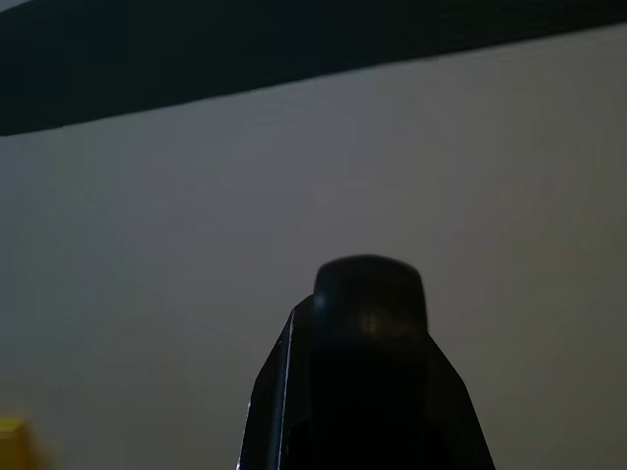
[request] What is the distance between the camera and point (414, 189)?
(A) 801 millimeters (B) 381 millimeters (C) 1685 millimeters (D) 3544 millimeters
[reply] B
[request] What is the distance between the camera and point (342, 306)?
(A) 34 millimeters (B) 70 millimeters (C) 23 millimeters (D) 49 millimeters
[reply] B
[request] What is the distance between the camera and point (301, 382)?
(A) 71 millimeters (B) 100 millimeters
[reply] A
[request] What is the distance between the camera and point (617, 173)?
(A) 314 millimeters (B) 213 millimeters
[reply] A
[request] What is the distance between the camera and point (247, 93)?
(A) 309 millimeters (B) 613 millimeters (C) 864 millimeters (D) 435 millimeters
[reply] D
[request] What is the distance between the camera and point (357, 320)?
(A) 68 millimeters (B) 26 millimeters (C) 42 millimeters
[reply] A
